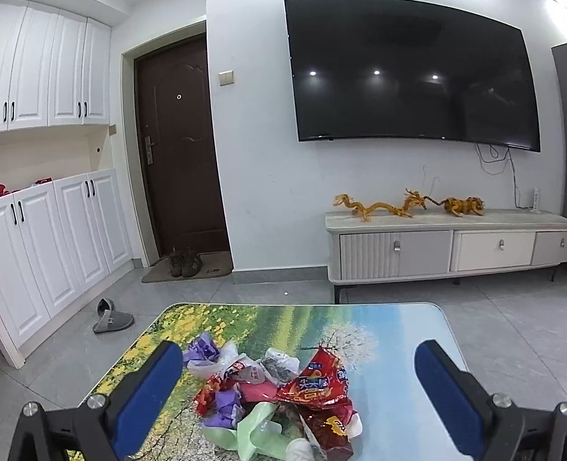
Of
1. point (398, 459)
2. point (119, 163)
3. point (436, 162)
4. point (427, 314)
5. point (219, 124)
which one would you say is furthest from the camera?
point (119, 163)

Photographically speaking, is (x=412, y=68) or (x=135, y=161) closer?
(x=412, y=68)

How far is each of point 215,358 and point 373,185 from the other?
129.6cm

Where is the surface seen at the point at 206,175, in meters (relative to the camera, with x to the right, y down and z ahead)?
(-0.640, -0.461, 2.209)

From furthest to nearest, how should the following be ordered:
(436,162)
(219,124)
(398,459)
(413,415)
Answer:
(219,124)
(436,162)
(413,415)
(398,459)

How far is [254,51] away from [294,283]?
1.409 m

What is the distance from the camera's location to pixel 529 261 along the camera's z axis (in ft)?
3.690

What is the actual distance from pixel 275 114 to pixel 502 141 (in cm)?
133.3

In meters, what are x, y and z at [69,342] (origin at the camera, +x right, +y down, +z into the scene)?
(-1.289, 0.605, 1.167)

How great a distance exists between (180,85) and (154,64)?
40.8cm

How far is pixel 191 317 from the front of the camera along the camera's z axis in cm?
53.0

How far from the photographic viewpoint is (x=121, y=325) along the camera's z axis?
128.5cm

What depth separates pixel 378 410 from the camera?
0.871 ft

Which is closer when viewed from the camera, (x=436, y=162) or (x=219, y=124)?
(x=436, y=162)

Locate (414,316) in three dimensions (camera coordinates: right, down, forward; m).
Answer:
(0.234, 0.150, 0.435)

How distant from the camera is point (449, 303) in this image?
1.188 metres

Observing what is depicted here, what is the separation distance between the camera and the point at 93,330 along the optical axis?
1243 mm

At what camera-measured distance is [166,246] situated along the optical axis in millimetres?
2451

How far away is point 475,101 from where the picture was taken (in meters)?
1.155

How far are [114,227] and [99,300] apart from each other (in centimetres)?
64.9

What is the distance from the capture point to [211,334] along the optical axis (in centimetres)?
46.7

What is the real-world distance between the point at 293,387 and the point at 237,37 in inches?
67.53

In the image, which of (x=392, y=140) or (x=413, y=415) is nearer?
(x=413, y=415)
